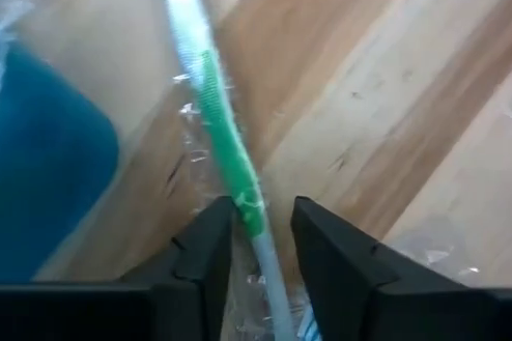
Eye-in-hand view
Input: How far is the toothbrush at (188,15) beyond where the jaws currently end, along the gripper axis? I need it in centimeters. Just the number.
Output: 1.7
Input: hmm, the toothbrush... left of my hand or right?
Output: left
Input: If I want the jaws centered on the toothbrush vertically in the wrist view, how far up or down do I go? I need it in centimeters.
Output: 6.1 up
